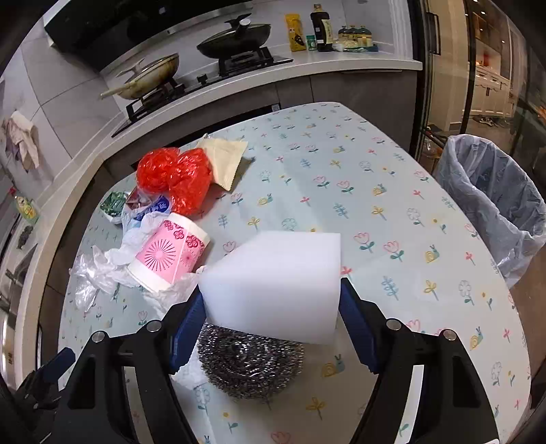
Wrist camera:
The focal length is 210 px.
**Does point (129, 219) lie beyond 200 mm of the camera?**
yes

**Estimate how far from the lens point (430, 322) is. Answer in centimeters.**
approximately 12.8 cm

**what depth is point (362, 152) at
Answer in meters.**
approximately 0.272 m

